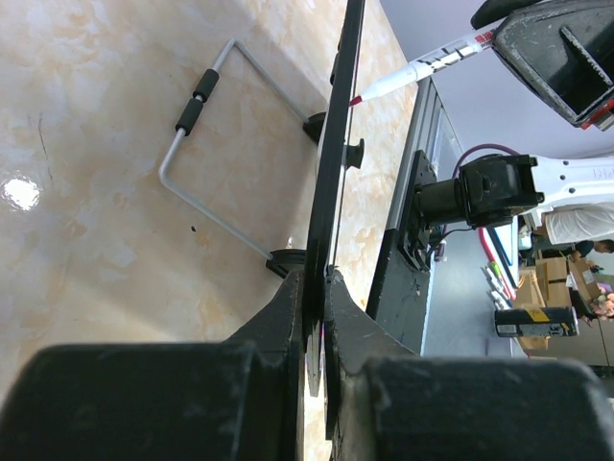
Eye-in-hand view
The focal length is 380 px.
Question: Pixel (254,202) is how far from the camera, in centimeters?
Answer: 29.8

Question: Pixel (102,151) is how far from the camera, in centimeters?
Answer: 20.7

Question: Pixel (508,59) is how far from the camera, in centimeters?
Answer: 18.7

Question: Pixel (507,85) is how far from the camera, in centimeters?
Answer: 70.5

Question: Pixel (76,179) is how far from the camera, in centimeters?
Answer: 19.4

